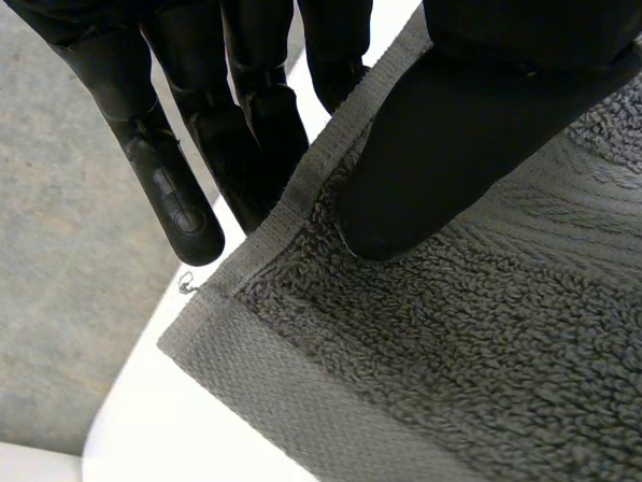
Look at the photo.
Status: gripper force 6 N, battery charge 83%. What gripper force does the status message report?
The reported gripper force is 6 N.
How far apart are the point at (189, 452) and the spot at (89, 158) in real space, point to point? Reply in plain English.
Taking depth into account, the point at (189, 452) and the spot at (89, 158) are 35.2cm apart.
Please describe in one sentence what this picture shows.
A black robotic hand is positioned at the corner of a grey terry towel lying on a white surface, with a grey floor visible at the left.
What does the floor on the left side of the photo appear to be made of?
Apparently concrete
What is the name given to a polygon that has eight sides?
A polygon that has eight sides is called an octagon.
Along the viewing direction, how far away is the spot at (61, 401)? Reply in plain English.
Seen from the camera, the spot at (61, 401) lies at a depth of 51.6cm.
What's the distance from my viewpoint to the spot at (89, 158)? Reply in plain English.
Along the camera's viewing axis, the spot at (89, 158) is 49.3cm out.
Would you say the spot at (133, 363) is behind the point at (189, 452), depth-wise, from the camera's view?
Yes.
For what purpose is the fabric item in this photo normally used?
It is normally used for drying the body, the hands or other wet things.
